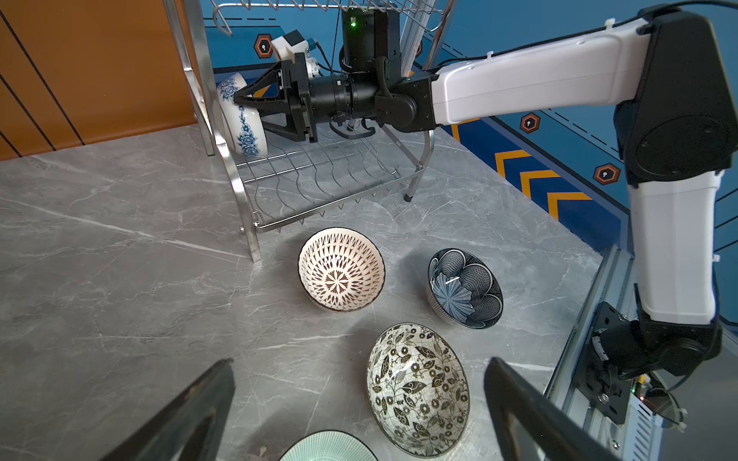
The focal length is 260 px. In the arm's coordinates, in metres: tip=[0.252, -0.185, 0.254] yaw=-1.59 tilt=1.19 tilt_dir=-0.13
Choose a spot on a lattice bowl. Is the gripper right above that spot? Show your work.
Lattice bowl: pixel (342, 263)
Going straight down, the gripper lands at: (306, 430)
Error right in the picture ≈ 0.026 m
Error up in the picture ≈ 0.186 m
Picture right, in the arm's axes = (cos(yaw), sin(yaw)) = (cos(-1.59), sin(-1.59)) = (-0.019, -1.000)
Picture up, in the arm's axes = (-sin(yaw), cos(yaw)) = (1.000, -0.019)
Move = error right × picture right + error up × picture up = 0.026 × (-0.019, -1.000) + 0.186 × (1.000, -0.019) = (0.186, -0.030) m
Goal = tip + move = (0.252, -0.185) + (0.186, -0.030) = (0.438, -0.215) m
Length of the move = √(0.186² + (-0.030)²) = 0.188 m
Lined up (within 0.02 m)? 0.188 ≥ 0.02, so no
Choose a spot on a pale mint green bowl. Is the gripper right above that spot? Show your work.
Pale mint green bowl: pixel (326, 445)
Going straight down, the gripper lands at: (306, 430)
Error right in the picture ≈ 0.016 m
Error up in the picture ≈ -0.013 m
Picture right, in the arm's axes = (cos(yaw), sin(yaw)) = (cos(-1.59), sin(-1.59)) = (-0.019, -1.000)
Picture up, in the arm's axes = (-sin(yaw), cos(yaw)) = (1.000, -0.019)
Move = error right × picture right + error up × picture up = 0.016 × (-0.019, -1.000) + (-0.013) × (1.000, -0.019) = (-0.013, -0.016) m
Goal = tip + move = (0.252, -0.185) + (-0.013, -0.016) = (0.239, -0.201) m
Length of the move = √((-0.013)² + (-0.016)²) = 0.021 m
Lined up (within 0.02 m)? 0.021 ≥ 0.02, so no
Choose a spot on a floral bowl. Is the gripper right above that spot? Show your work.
Floral bowl: pixel (416, 378)
Going straight down, the gripper lands at: (306, 430)
Error right in the picture ≈ 0.127 m
Error up in the picture ≈ 0.049 m
Picture right, in the arm's axes = (cos(yaw), sin(yaw)) = (cos(-1.59), sin(-1.59)) = (-0.019, -1.000)
Picture up, in the arm's axes = (-sin(yaw), cos(yaw)) = (1.000, -0.019)
Move = error right × picture right + error up × picture up = 0.127 × (-0.019, -1.000) + 0.049 × (1.000, -0.019) = (0.047, -0.128) m
Goal = tip + move = (0.252, -0.185) + (0.047, -0.128) = (0.299, -0.313) m
Length of the move = √(0.047² + (-0.128)²) = 0.136 m
Lined up (within 0.02 m)? 0.136 ≥ 0.02, so no
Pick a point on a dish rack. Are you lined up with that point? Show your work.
Dish rack: pixel (306, 178)
Going straight down, the gripper lands at: (306, 430)
Error right in the picture ≈ -0.048 m
Error up in the picture ≈ 0.363 m
Picture right, in the arm's axes = (cos(yaw), sin(yaw)) = (cos(-1.59), sin(-1.59)) = (-0.019, -1.000)
Picture up, in the arm's axes = (-sin(yaw), cos(yaw)) = (1.000, -0.019)
Move = error right × picture right + error up × picture up = -0.048 × (-0.019, -1.000) + 0.363 × (1.000, -0.019) = (0.364, 0.041) m
Goal = tip + move = (0.252, -0.185) + (0.364, 0.041) = (0.616, -0.144) m
Length of the move = √(0.364² + 0.041²) = 0.366 m
Lined up (within 0.02 m)? 0.366 ≥ 0.02, so no
